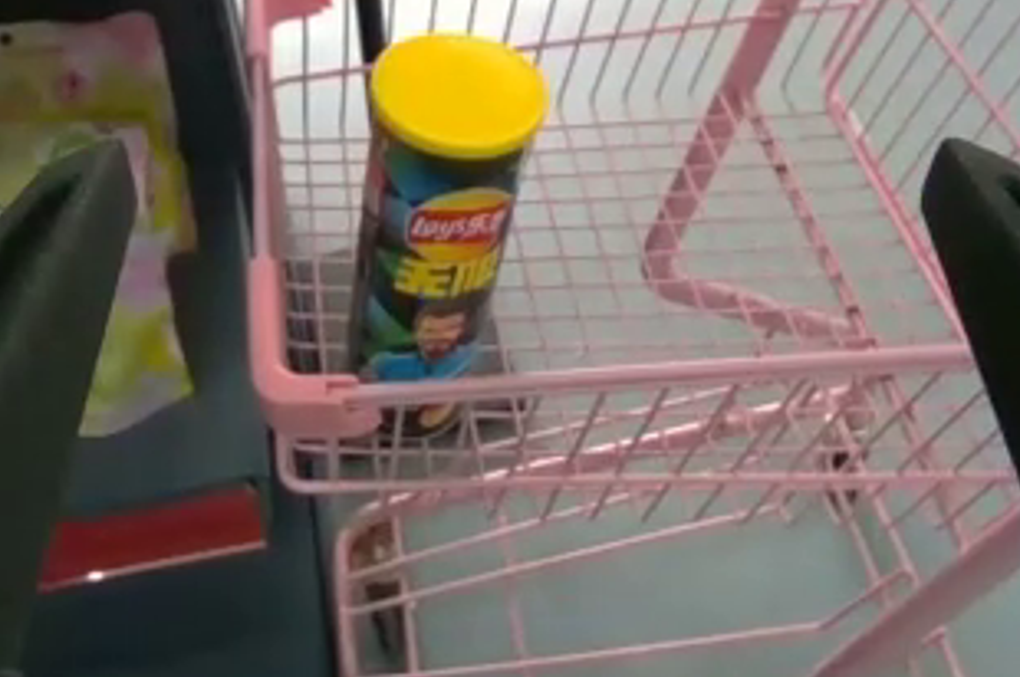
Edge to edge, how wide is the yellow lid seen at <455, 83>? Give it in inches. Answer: Measured across, the yellow lid seen at <455, 83> comes to 2.6 inches.
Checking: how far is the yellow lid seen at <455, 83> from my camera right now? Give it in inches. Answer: The distance from the camera to the yellow lid seen at <455, 83> is 16.2 inches.
